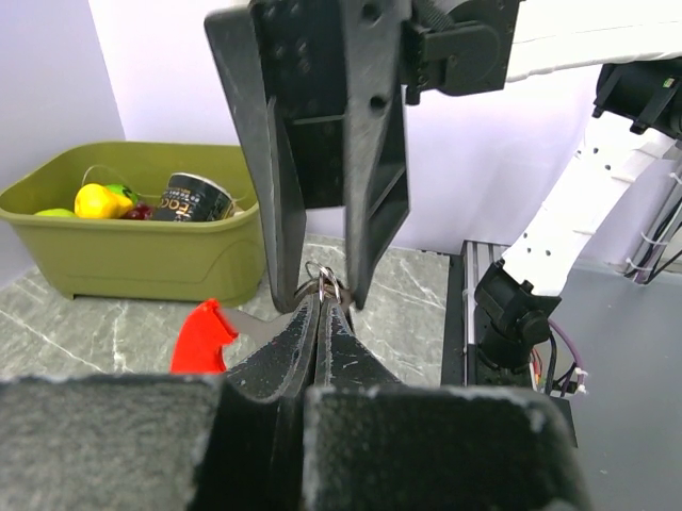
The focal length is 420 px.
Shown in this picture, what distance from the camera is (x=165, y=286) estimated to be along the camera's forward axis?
2.026 ft

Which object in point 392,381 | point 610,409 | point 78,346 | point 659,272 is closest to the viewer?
point 392,381

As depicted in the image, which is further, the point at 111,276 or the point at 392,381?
the point at 111,276

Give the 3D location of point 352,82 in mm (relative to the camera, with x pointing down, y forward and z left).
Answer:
(-67, 158, -5)

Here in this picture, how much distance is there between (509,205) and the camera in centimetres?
75.9

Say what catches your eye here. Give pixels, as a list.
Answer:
- keyring [325, 283]

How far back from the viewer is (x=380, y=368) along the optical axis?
0.283 ft

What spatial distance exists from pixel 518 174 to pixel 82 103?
79.0 cm

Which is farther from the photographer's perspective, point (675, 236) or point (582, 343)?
point (675, 236)

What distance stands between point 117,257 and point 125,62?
0.42 metres

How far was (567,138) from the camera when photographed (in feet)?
2.21

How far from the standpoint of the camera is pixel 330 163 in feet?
0.67

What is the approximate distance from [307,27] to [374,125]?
0.163ft

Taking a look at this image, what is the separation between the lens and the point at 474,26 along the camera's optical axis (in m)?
0.19

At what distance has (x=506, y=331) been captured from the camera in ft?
1.63

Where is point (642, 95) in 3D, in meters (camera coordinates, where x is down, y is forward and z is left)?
(-0.144, 0.363, -0.266)

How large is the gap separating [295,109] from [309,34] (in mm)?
31

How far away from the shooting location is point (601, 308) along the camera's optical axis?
66.7cm
